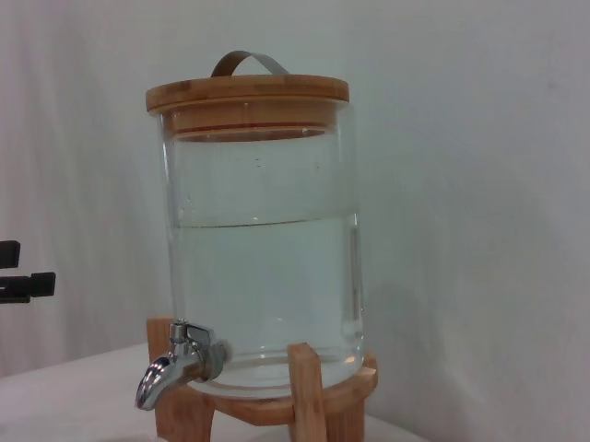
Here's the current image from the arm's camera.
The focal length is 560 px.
**Question:** If I'm looking through this camera, how far away is point column 147, row 58? Roughly is fine.
**Answer:** 859 millimetres.

**Question:** Tell me whether the curved metal handle at column 248, row 62 is closer to the camera than the wooden stand at column 310, row 390.
**Answer:** No.

**Question:** Would you say point column 422, row 361 is behind the faucet at column 176, row 363, depth-wise, from the camera's view?
**Answer:** Yes.

**Question:** How far apart are point column 147, row 58 and the curved metal handle at column 248, row 62 in real space, point to point? Roughly is fine.
**Answer:** 483 millimetres.

